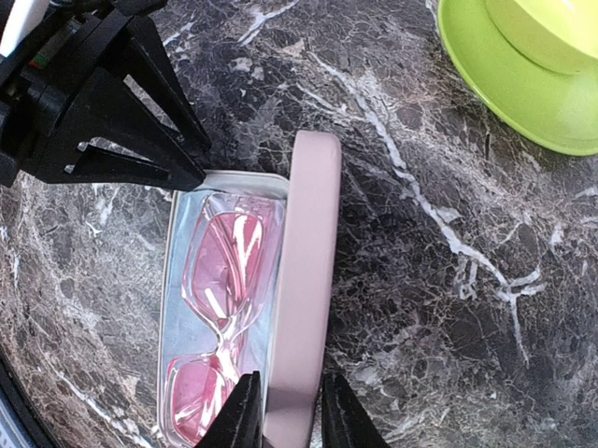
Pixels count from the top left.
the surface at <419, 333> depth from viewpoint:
15.3 cm.
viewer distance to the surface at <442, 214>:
15.9 cm.
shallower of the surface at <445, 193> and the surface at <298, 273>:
The surface at <298, 273>.
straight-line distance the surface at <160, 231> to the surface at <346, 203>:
11.1 cm.
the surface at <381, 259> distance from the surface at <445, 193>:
5.1 cm.
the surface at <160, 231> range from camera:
18.5 cm.
